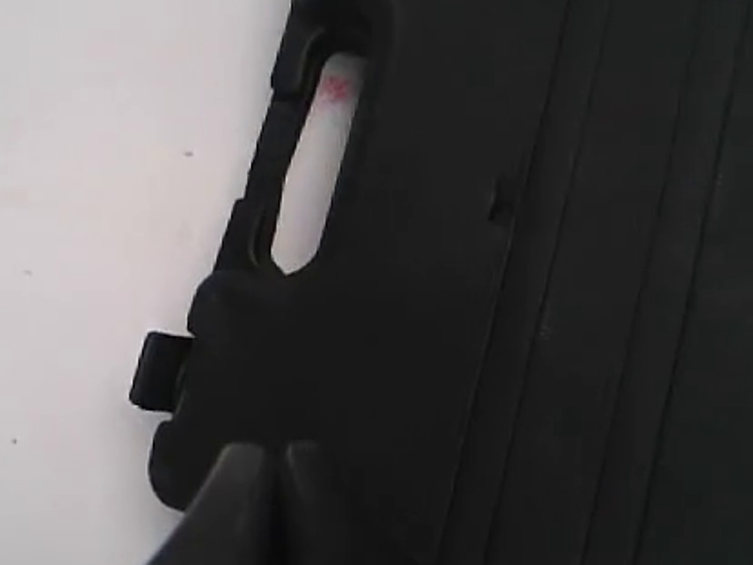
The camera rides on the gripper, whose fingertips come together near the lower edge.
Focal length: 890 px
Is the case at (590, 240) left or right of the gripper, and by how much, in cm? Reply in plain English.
Probably 9.9 cm to the right.

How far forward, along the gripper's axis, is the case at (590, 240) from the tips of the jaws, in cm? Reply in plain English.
15.8 cm.

